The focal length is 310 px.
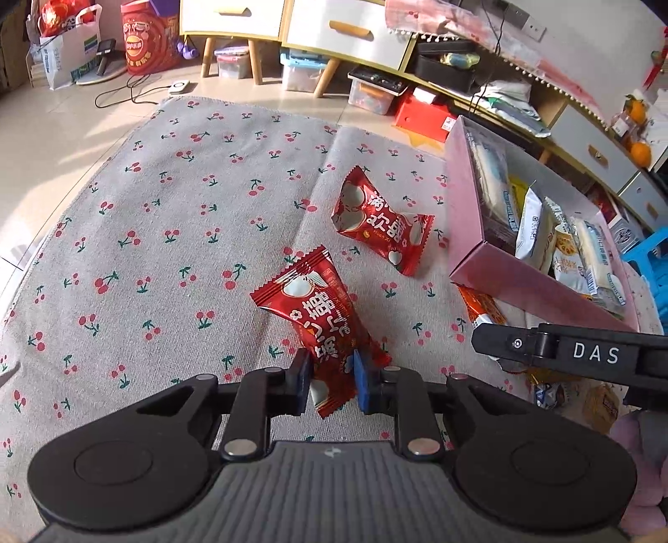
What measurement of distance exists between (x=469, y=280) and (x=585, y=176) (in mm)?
1518

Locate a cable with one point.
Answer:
(127, 90)

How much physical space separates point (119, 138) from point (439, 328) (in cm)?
94.3

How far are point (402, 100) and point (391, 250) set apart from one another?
3.064 ft

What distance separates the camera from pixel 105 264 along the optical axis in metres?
0.165

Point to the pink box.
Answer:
(471, 233)

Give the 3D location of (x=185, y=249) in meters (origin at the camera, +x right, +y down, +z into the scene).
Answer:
(-0.094, -0.022, 0.185)

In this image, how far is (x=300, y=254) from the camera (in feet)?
0.661

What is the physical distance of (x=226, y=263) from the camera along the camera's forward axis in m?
0.186

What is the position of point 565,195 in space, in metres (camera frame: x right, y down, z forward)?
(0.285, -0.108, 0.287)

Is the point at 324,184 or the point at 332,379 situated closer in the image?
the point at 332,379

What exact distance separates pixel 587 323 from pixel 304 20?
0.983 meters

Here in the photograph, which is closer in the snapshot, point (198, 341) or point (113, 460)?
point (113, 460)

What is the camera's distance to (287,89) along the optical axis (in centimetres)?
91.9

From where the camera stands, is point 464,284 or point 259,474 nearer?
point 259,474

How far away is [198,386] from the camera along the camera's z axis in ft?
0.283

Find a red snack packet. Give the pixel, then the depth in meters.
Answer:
[321,317], 0.152 meters

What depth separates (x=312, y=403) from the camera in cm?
15.4

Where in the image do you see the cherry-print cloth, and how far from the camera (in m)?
(166, 208), 0.197 m

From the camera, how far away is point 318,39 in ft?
2.371

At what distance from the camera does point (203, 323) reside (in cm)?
16.4
